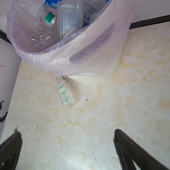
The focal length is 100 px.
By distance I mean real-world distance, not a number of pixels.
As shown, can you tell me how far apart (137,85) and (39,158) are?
1.665ft

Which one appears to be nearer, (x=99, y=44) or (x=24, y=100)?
(x=99, y=44)

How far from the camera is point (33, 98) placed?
512 mm

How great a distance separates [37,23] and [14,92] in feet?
1.669

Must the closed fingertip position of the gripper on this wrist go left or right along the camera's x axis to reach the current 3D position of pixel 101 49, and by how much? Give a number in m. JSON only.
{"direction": "right", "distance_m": 0.044}

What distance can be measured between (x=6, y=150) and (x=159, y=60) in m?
0.446

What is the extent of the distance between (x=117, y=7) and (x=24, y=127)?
61.2cm

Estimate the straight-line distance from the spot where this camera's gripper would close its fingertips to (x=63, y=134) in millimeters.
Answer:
364

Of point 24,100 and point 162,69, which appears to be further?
point 24,100

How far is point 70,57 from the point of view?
145 mm

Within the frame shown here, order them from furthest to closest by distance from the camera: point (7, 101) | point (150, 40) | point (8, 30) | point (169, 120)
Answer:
point (7, 101), point (150, 40), point (169, 120), point (8, 30)

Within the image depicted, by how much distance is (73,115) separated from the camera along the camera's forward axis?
16.44 inches

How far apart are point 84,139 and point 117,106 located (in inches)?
6.82

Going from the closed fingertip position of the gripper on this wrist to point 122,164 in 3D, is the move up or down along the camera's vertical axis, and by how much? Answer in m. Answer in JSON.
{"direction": "down", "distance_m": 0.018}

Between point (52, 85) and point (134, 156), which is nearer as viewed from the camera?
point (134, 156)

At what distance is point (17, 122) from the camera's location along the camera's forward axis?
0.513m

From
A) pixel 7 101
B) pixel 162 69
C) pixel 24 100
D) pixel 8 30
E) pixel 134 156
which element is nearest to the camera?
pixel 134 156

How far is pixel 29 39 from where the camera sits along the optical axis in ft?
0.766

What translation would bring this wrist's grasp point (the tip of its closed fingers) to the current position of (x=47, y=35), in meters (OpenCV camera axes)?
(-0.064, -0.149, 0.103)

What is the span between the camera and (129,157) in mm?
87

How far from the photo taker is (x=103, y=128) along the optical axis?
1.223ft

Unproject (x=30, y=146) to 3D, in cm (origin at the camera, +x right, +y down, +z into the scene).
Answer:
(-27.5, 29.0, 45.1)

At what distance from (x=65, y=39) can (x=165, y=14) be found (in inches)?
18.57

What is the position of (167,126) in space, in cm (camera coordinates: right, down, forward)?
(22.9, 11.0, 32.7)

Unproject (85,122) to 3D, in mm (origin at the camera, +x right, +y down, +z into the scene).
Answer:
(-4, 140, 396)

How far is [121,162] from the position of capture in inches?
3.77

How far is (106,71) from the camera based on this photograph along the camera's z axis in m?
0.197
